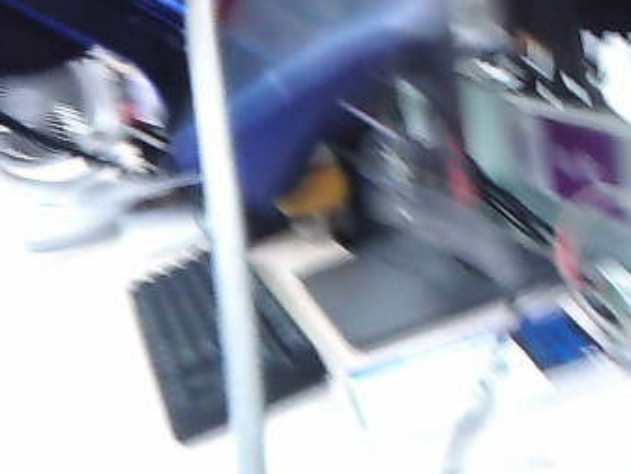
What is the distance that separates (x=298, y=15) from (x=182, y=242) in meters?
1.065

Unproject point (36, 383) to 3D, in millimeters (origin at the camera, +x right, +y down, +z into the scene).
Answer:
(-283, 149, 880)

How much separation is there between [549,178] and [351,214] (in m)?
0.333

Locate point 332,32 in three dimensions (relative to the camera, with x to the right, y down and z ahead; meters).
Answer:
(0.002, -0.027, 0.112)

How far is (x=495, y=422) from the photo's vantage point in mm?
601

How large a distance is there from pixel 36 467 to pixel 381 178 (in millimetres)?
523

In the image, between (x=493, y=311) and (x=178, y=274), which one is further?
(x=178, y=274)

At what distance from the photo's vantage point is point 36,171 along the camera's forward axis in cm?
130.8

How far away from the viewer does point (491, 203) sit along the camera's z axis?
0.864 m

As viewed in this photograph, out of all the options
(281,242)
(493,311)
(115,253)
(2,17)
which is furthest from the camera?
(115,253)

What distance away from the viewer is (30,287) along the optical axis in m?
1.173

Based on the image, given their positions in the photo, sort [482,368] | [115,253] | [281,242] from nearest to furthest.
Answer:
[482,368], [281,242], [115,253]

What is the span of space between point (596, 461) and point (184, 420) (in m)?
0.323

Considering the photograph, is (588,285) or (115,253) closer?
(588,285)

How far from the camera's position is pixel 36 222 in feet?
4.240

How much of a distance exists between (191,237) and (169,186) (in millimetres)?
158

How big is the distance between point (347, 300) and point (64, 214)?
0.608 meters

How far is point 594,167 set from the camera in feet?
2.307

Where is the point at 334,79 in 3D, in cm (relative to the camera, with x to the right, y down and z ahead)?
(0.3, -2.2, 12.0)

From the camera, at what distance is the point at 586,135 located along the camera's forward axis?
69.8 centimetres

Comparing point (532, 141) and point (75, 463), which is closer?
point (75, 463)

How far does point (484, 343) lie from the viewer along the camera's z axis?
67.0 cm

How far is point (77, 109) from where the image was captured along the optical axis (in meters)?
1.308
